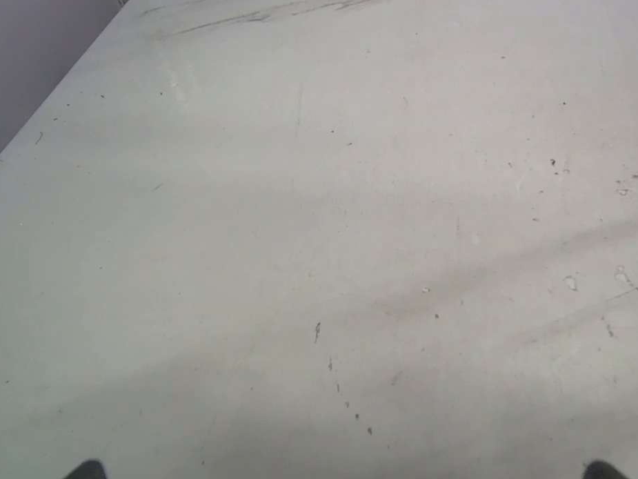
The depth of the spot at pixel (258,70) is 0.289 m.
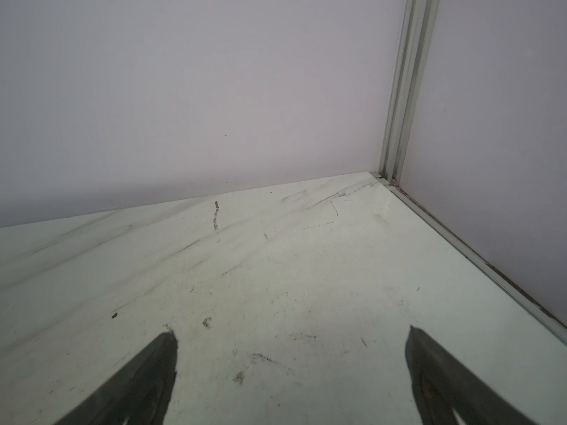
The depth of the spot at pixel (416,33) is 0.344 m.
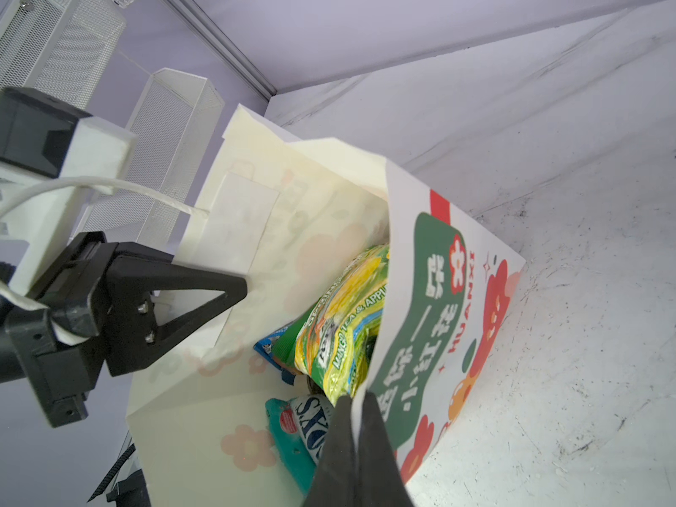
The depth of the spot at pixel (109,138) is 0.144 m.
